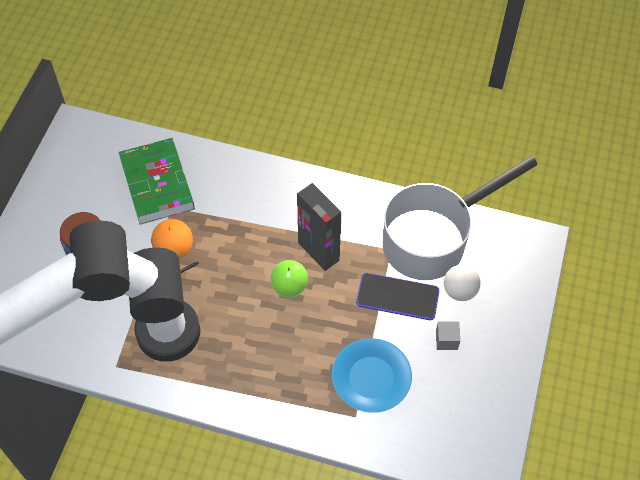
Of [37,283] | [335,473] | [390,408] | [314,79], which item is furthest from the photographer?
[314,79]

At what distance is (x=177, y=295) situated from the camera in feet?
5.605

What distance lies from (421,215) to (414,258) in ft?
0.551

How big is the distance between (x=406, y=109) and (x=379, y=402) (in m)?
1.722

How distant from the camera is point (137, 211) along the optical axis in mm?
2018

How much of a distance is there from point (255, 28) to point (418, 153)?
77.6cm

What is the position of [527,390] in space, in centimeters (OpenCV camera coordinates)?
(38.5, 28.0, 185.6)

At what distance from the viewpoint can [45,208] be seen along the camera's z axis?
2.056 metres

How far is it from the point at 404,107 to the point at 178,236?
1607mm

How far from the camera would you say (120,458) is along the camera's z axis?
9.020ft

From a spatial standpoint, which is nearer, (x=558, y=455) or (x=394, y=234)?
(x=394, y=234)

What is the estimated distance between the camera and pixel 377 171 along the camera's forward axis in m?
3.245

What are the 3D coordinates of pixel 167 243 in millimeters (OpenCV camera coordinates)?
(-295, 7, 1935)

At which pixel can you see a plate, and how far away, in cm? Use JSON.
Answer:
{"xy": [371, 375], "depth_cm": 186.5}

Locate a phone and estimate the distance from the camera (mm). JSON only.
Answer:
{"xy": [398, 296], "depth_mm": 1946}

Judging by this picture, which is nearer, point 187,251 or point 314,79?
point 187,251

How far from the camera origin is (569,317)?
9.771 feet

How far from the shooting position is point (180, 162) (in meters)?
2.082

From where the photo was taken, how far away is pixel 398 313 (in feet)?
6.331
